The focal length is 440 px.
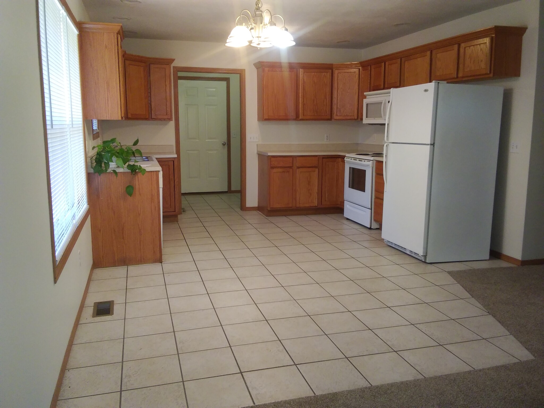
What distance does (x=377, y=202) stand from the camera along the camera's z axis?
528 centimetres

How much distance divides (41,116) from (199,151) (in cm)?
589

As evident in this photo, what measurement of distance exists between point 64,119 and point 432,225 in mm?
3124

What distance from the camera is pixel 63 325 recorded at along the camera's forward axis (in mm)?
2264

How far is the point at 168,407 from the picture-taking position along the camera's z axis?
1.96m

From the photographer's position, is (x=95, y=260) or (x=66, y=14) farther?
(x=95, y=260)

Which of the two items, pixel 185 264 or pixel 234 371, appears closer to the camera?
pixel 234 371

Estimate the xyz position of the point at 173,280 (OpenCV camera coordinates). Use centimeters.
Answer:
(-80, 63, 359)

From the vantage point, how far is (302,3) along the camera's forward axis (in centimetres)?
415

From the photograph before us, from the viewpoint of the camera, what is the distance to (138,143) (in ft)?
19.8

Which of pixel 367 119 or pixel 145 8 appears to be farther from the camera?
pixel 367 119

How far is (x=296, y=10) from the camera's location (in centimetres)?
441

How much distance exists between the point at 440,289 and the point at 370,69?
3521 millimetres

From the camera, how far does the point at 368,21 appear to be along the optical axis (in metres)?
4.87

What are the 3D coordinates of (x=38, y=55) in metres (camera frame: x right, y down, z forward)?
(-1.07, -0.68, 2.02)

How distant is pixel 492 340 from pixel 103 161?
315cm

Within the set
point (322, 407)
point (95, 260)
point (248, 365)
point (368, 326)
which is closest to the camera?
point (322, 407)

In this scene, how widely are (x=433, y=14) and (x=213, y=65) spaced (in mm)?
2963

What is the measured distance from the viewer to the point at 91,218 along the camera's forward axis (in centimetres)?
378

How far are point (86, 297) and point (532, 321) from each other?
3087mm

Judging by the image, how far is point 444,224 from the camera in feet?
13.3

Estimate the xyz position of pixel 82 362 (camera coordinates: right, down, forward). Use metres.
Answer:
(-1.00, 0.84, 2.33)

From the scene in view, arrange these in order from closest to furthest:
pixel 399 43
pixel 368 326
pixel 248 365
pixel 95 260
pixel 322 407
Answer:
pixel 322 407, pixel 248 365, pixel 368 326, pixel 95 260, pixel 399 43
